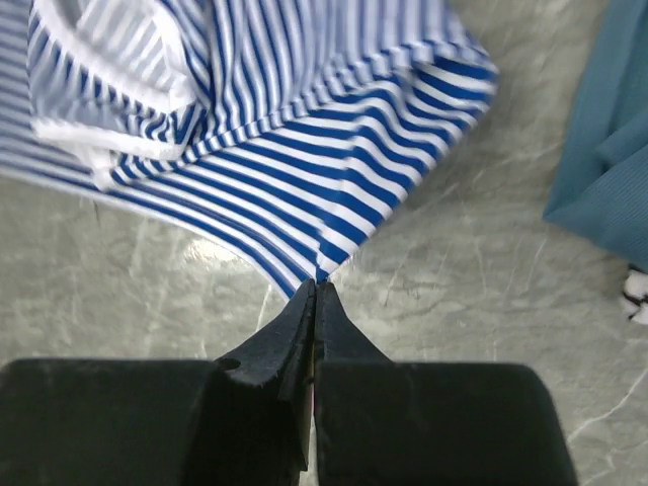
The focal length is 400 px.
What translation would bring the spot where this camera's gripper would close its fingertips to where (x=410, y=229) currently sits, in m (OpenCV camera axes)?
(0.053, -0.026, 0.092)

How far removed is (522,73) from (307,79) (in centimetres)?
11.5

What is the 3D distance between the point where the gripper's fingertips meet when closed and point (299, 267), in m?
0.091

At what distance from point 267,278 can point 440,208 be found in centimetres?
11.7

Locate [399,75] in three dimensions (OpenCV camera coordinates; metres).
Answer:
(0.034, -0.084, 0.200)

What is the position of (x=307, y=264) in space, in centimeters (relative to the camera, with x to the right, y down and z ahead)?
(-1.5, 1.4, 23.5)

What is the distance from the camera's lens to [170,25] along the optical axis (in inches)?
9.00

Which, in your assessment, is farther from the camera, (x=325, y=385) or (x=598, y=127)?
(x=598, y=127)

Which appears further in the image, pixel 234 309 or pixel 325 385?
pixel 234 309

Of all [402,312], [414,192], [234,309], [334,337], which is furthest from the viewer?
[234,309]

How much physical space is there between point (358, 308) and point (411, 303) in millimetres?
34

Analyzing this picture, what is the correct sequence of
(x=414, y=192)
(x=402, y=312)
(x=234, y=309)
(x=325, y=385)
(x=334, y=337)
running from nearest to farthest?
1. (x=325, y=385)
2. (x=334, y=337)
3. (x=414, y=192)
4. (x=402, y=312)
5. (x=234, y=309)

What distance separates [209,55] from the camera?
0.232 metres

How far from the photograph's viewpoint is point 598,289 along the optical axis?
8.83 inches

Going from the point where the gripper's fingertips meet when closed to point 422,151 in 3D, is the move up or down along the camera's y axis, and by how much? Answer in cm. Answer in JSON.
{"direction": "up", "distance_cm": 6.3}

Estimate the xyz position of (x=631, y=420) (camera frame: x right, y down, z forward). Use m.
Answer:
(0.181, 0.109, 0.239)

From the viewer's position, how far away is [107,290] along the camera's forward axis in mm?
308

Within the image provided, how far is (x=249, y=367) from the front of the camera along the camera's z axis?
7.1 cm

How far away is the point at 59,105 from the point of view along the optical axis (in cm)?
24.6

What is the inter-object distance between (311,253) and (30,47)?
22.2 centimetres

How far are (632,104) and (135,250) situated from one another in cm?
31.5

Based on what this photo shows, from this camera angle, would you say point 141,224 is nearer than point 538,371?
No

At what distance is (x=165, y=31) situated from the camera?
0.757ft

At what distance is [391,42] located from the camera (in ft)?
0.664

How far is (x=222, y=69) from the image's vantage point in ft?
0.767

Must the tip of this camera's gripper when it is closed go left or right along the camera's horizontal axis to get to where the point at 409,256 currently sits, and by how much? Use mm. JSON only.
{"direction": "right", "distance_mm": 53}

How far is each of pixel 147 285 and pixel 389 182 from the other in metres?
0.206
